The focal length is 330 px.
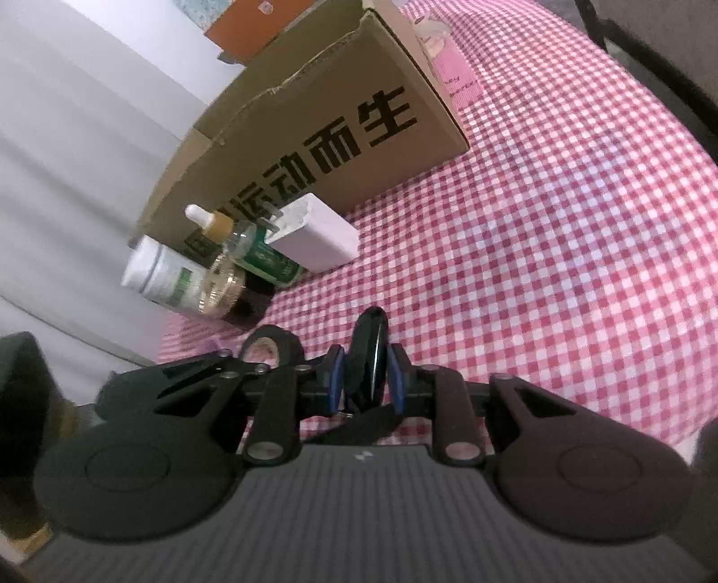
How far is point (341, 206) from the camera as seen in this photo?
0.800ft

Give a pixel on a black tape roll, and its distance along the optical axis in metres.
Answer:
(269,348), 0.216 metres

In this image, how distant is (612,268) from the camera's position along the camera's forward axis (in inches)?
4.46

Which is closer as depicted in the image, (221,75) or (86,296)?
(86,296)

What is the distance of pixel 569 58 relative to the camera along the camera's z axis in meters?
0.165

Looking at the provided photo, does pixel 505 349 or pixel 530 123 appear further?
pixel 530 123

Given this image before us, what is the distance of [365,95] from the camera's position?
162 millimetres

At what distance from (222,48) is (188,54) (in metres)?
0.580

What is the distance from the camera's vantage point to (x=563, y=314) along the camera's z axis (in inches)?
4.78

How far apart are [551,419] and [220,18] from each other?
129.1cm

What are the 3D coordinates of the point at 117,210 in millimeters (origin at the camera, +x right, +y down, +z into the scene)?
(-1015, -284, 1091)

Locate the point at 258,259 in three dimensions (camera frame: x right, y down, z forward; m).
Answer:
(-0.073, -0.014, 0.226)

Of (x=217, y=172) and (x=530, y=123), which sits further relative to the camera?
(x=217, y=172)

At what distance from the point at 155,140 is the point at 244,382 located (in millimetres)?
1633

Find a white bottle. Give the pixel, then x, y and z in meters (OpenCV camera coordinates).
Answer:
(157,274), at (-0.172, -0.004, 0.243)

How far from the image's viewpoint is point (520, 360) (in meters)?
0.126

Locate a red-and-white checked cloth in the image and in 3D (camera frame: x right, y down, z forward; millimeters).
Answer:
(561, 233), at (92, -21, 135)

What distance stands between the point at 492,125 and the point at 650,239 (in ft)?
0.408

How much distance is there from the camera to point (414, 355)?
160mm

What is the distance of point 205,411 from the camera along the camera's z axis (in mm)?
68
